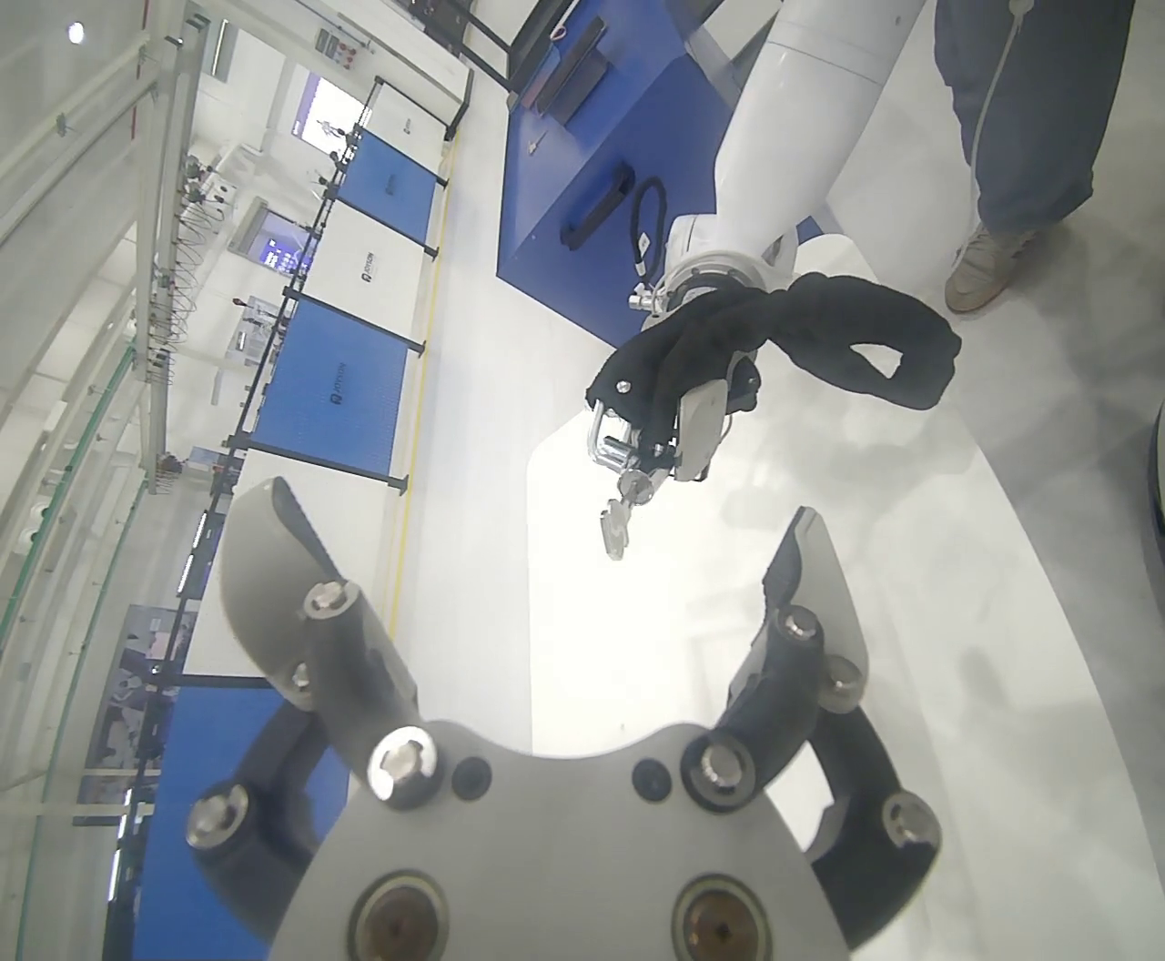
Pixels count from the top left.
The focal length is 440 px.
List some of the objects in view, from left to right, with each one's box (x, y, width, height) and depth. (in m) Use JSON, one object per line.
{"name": "blue partition panel", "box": [133, 687, 216, 274], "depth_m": 1.830}
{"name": "white partition panel", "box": [185, 450, 215, 226], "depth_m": 3.185}
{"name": "display screen", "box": [248, 210, 62, 66], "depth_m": 4.577}
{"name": "blue partition panel", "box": [251, 299, 158, 179], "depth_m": 3.405}
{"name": "display screen", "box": [292, 74, 71, 80], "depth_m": 4.857}
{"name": "white partition panel", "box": [303, 203, 123, 135], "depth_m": 4.080}
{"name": "blue partition panel", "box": [338, 131, 99, 113], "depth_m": 4.609}
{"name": "white partition panel", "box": [365, 85, 81, 88], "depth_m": 5.115}
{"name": "blue storage case", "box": [498, 0, 239, 346], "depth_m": 0.524}
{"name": "beige shoe", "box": [945, 225, 92, 88], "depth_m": 0.789}

